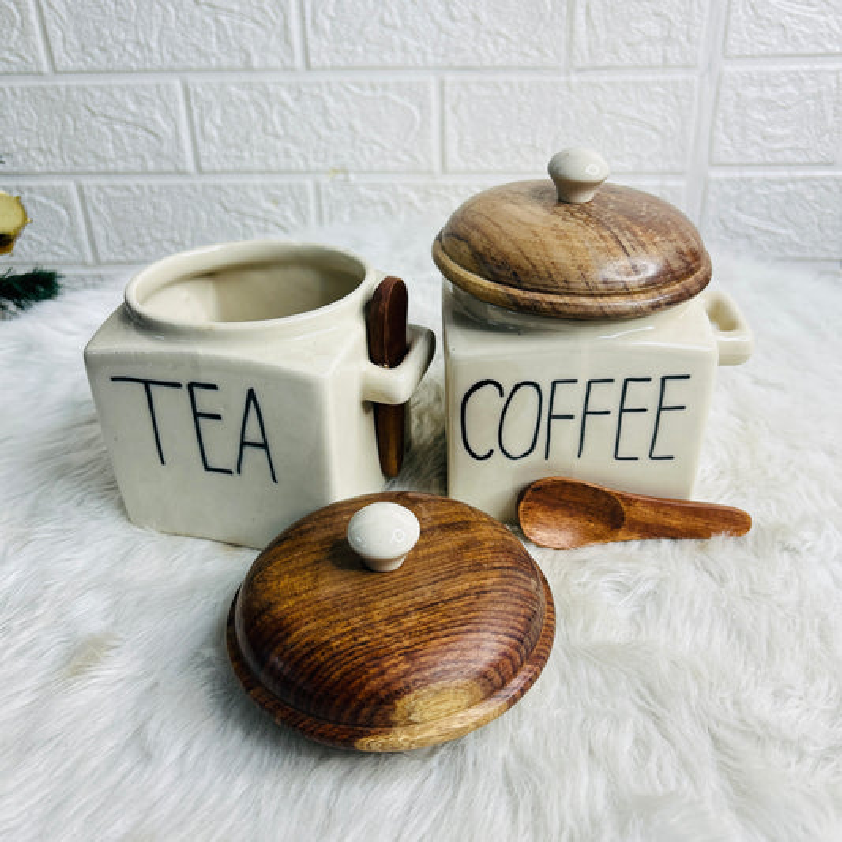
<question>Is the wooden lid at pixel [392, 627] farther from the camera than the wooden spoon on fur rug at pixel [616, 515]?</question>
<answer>nope</answer>
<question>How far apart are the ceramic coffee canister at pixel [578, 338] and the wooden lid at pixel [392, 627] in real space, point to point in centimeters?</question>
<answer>14.0</answer>
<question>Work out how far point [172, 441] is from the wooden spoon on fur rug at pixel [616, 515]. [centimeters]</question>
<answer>18.3</answer>
